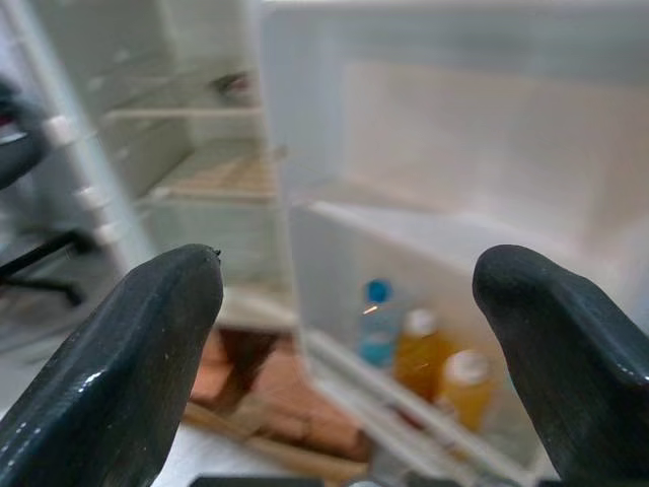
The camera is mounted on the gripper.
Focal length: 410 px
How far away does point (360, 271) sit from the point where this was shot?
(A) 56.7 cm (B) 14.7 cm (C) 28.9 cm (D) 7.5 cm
A
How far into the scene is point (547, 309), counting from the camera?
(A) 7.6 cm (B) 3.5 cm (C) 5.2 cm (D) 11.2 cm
A
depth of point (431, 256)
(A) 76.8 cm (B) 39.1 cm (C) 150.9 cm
B
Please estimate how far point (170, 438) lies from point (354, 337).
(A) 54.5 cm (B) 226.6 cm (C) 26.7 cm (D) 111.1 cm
A
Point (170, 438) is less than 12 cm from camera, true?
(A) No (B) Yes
B
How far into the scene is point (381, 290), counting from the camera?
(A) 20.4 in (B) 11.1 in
A
